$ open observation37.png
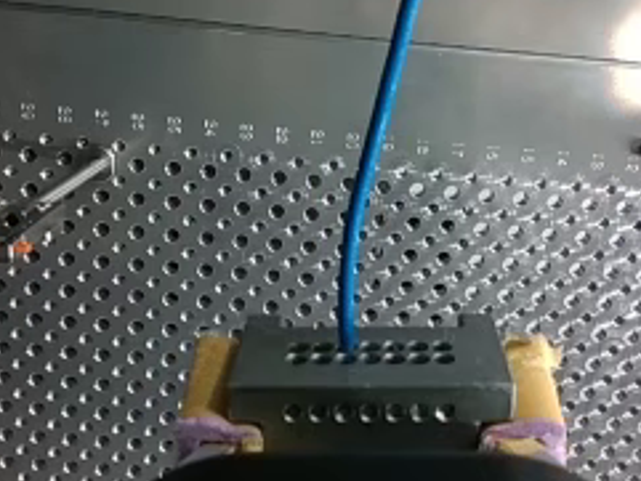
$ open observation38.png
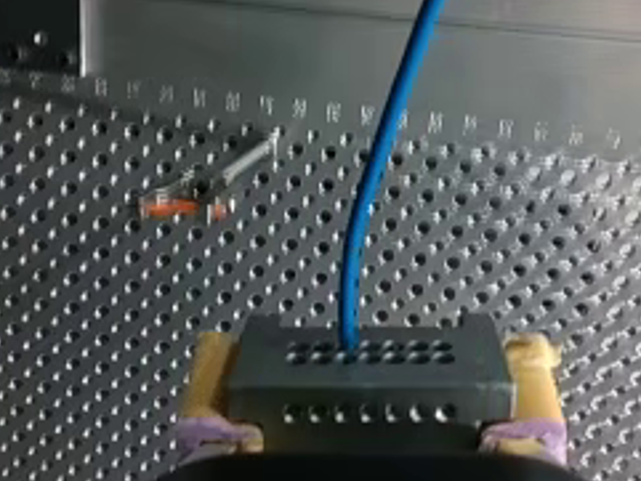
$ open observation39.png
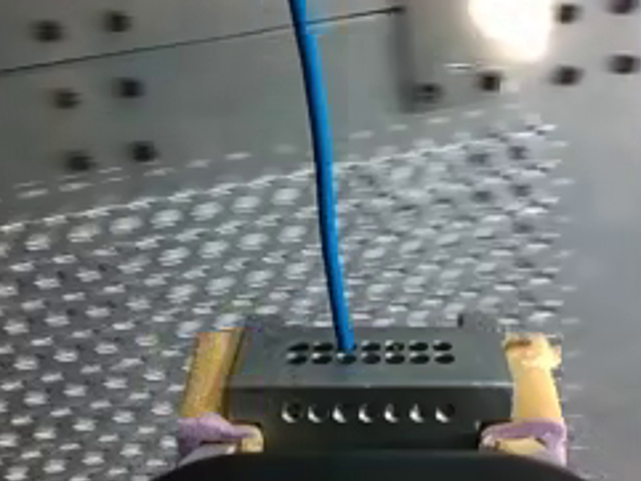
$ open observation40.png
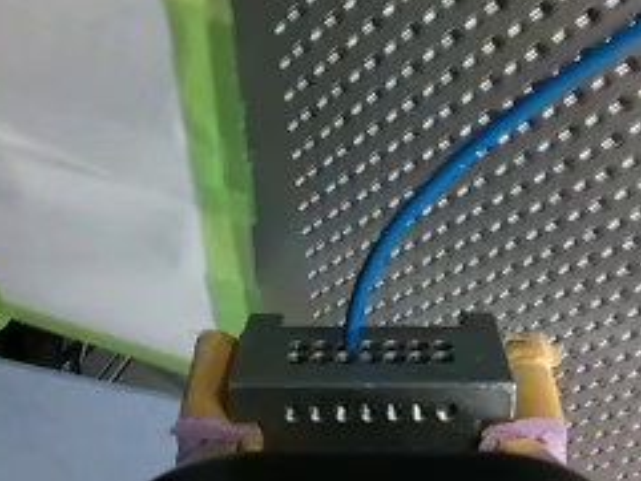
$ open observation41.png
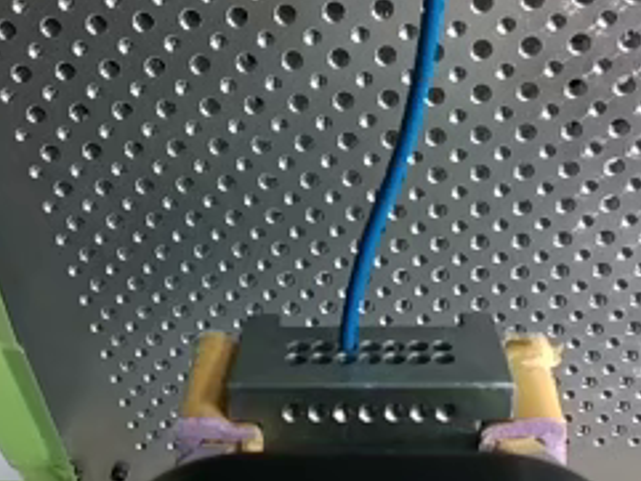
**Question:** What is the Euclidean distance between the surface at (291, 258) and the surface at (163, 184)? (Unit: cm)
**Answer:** ~7.3 cm

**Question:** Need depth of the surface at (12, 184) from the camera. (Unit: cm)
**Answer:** ~39.7 cm

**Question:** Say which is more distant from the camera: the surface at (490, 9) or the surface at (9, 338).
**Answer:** The surface at (9, 338)

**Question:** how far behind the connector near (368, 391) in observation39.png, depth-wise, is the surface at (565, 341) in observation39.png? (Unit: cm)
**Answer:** ~32.7 cm

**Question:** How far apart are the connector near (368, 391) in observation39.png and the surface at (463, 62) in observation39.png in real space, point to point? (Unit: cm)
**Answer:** ~30.5 cm

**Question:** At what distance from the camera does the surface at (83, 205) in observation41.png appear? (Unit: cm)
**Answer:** ~40.1 cm

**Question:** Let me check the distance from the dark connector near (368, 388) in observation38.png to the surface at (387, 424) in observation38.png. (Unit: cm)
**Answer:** ~0.6 cm

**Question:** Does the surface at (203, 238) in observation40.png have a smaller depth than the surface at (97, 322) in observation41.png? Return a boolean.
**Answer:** False

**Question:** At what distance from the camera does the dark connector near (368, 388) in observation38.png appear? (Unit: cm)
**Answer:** ~10.9 cm

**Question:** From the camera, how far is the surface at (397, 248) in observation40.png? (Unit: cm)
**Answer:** ~48.4 cm

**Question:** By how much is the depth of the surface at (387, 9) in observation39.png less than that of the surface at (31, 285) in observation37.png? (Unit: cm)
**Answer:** 10.2 cm

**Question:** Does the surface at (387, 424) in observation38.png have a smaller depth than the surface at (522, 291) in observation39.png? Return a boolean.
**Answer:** True

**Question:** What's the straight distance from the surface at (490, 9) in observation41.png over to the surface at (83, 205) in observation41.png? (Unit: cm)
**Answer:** ~21.5 cm

